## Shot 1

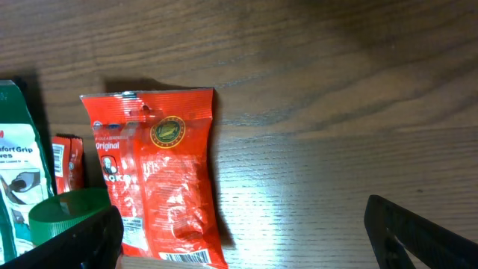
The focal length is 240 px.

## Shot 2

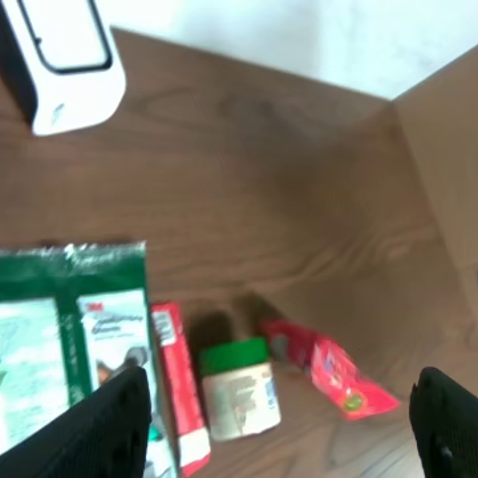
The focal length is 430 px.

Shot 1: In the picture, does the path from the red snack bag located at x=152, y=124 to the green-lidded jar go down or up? down
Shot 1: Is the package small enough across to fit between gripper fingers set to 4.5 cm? yes
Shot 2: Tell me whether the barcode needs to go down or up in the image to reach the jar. down
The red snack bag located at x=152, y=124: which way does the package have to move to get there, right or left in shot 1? right
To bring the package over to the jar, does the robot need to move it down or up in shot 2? down
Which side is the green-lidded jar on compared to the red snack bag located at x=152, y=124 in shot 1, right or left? left
